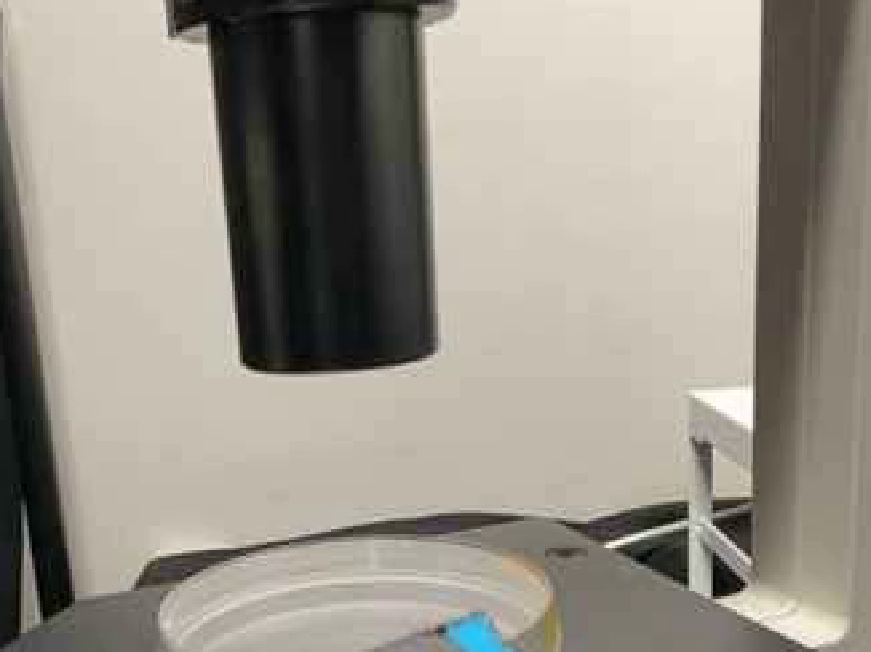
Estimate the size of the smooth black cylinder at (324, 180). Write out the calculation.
Actual size ~ 6.5 cm
Edge pixels: (315, 10), (334, 370)
Size in the image = sqrt((334 - 315)**2 + (370 - 10)**2) = 361 px
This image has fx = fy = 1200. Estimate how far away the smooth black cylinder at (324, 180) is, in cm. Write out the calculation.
Depth = focal length * actual size / size in the image = 1200 * 6.5 / 361 = 21.6 cm
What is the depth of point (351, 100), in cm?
22.0
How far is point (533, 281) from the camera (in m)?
0.994
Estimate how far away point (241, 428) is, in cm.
101.0
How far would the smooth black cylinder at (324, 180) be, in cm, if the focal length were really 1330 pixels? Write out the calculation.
Depth = focal length * actual size / size in the image = 1330 * 6.5 / 361 = 23.9 cm
